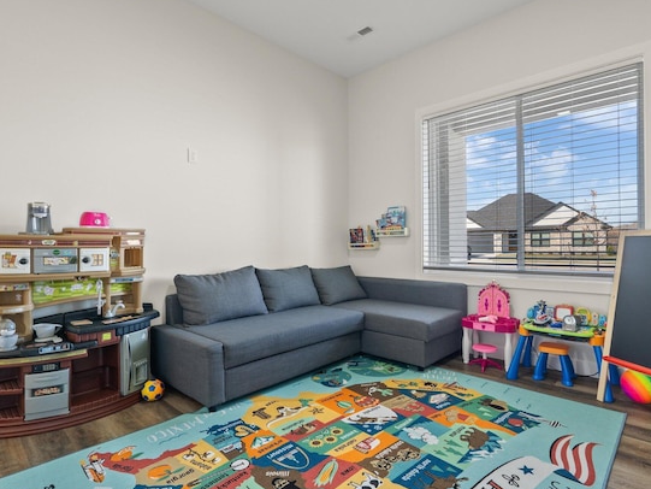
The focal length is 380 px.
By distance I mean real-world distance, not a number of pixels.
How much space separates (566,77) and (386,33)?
1.61m

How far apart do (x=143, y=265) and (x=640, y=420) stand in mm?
3328

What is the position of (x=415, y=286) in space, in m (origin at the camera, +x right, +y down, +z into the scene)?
(0.88, 0.40, 3.61)

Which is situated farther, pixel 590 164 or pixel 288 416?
pixel 590 164

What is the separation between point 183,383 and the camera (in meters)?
2.49

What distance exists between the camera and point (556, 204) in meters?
2.94

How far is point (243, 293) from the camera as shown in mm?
3108

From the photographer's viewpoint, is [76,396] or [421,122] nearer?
[76,396]

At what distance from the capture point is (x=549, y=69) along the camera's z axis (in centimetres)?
292

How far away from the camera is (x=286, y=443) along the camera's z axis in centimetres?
194

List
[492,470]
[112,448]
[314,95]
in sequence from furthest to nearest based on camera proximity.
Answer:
[314,95], [112,448], [492,470]

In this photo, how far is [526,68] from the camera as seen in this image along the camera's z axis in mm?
3052

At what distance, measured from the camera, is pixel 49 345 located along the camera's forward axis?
2.16 meters

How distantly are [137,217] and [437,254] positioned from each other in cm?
268

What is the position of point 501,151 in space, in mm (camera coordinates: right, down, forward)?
(1568, -830, 3275)

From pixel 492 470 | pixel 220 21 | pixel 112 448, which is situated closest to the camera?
pixel 492 470

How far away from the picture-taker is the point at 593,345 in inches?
96.3

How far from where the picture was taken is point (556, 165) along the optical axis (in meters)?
2.93

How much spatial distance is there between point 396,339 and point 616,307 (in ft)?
5.02

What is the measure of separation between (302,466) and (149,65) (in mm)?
2911

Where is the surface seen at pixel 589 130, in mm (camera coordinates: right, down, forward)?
(2010, -867, 2764)

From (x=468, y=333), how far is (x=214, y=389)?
6.72 feet
